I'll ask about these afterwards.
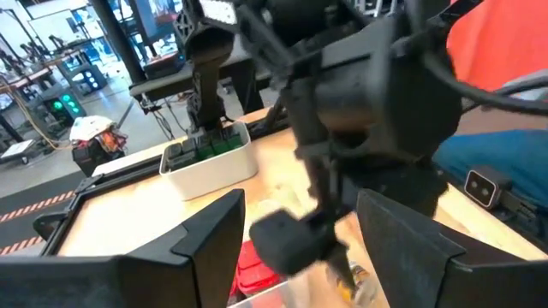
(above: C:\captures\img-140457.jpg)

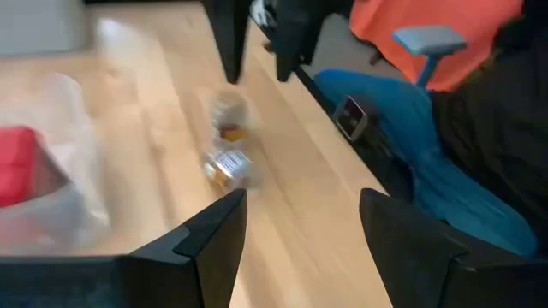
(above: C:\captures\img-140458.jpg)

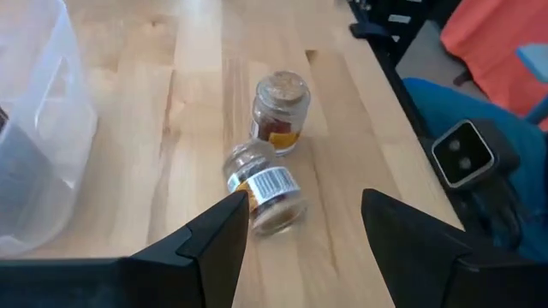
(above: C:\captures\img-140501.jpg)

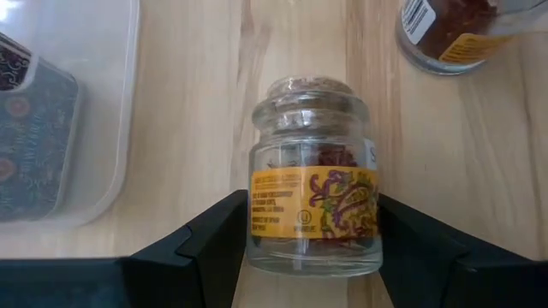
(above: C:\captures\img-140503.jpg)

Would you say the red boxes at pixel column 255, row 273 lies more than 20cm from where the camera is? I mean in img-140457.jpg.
Yes
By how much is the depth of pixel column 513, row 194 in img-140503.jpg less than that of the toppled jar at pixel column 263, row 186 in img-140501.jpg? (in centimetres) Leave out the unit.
5.8
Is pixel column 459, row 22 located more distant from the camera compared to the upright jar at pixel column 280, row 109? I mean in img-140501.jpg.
Yes
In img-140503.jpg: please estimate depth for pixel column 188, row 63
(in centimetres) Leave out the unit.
12.4
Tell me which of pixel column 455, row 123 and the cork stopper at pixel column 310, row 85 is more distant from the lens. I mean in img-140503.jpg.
pixel column 455, row 123
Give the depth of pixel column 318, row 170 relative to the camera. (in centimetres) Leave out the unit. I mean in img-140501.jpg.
22.6
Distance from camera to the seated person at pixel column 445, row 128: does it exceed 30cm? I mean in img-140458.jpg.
Yes
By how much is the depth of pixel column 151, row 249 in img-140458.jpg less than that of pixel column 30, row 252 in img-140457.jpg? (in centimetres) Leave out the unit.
193.3
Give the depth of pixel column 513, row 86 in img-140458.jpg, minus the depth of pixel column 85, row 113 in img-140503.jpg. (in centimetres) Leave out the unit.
45.6
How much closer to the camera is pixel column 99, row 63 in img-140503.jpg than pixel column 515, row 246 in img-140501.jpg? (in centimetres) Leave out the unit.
7.1
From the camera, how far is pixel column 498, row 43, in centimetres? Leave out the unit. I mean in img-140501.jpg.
156.3
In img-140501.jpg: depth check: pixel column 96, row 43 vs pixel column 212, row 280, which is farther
pixel column 96, row 43
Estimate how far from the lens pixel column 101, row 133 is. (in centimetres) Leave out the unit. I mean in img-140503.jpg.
12.0
